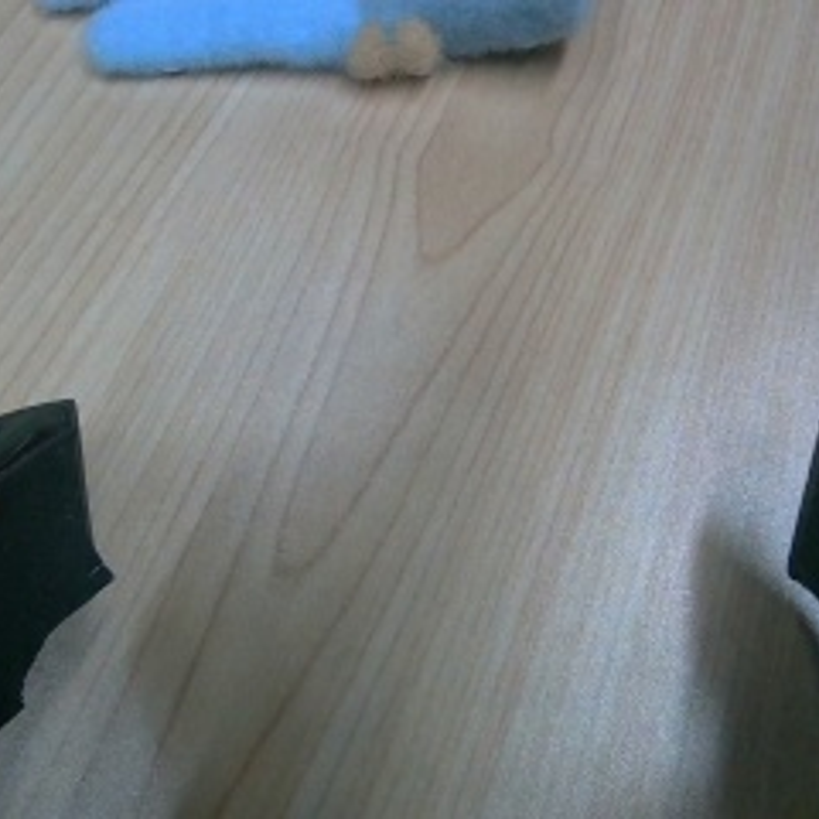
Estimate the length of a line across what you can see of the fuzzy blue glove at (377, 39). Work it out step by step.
True size ≈ 9.9 cm
Opposite edges: (87, 39), (561, 39)
Size in pixels = 561 - 87 = 474 px
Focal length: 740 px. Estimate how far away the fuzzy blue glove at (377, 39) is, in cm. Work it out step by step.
Distance = focal length · true size / size in pixels = 740 · 9.9 / 474 = 15.5 cm
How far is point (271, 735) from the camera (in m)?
0.096
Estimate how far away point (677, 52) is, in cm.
14.8
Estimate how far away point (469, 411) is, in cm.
11.5
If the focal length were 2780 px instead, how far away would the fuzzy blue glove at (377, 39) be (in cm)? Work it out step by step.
Distance = focal length · true size / size in pixels = 2780 · 9.9 / 474 = 58.1 cm
